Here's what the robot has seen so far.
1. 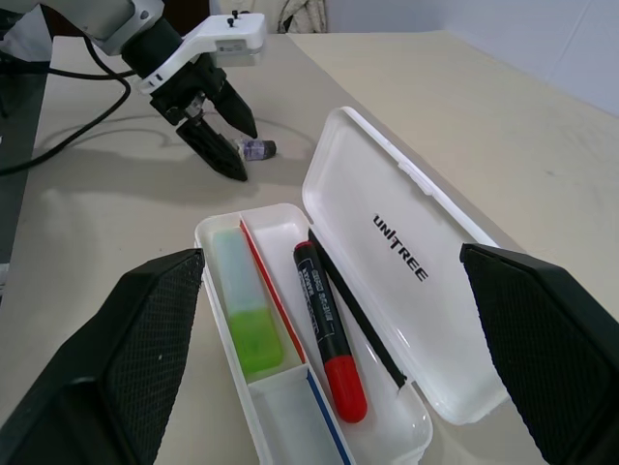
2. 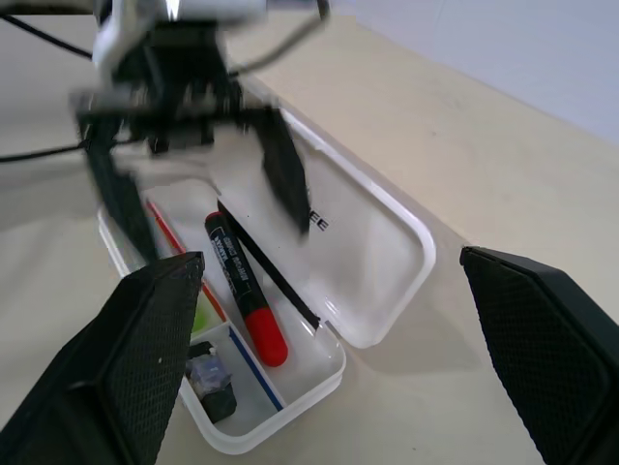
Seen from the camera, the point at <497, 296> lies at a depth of 3 inches.
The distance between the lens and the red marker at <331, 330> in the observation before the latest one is 9 inches.
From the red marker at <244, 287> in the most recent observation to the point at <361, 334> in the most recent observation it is 3 inches.
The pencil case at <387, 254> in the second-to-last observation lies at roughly 10 inches from the camera.
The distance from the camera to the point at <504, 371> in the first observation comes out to 3 inches.
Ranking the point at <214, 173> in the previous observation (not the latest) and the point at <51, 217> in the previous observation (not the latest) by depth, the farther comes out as the point at <214, 173> in the previous observation (not the latest).
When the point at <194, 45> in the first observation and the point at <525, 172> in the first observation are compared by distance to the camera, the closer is the point at <194, 45> in the first observation.
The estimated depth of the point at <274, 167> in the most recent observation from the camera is 8 inches.
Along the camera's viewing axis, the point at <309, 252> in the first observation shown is 11 inches out.
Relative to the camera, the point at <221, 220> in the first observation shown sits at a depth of 12 inches.
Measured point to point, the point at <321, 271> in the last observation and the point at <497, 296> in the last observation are 7 inches apart.
